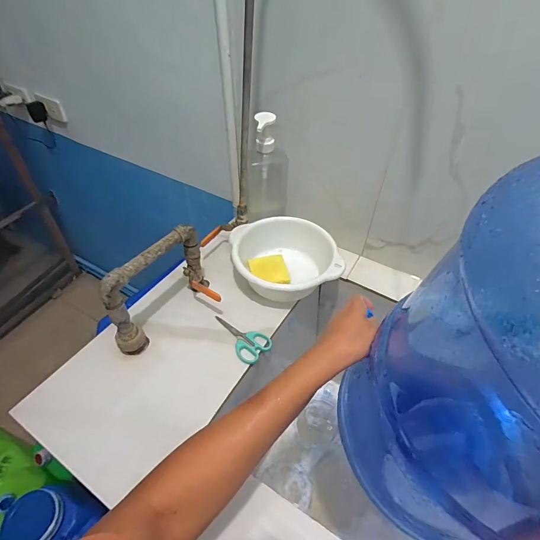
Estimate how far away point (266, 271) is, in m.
0.692
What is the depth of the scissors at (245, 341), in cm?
61.6
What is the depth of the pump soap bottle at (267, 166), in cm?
68.8
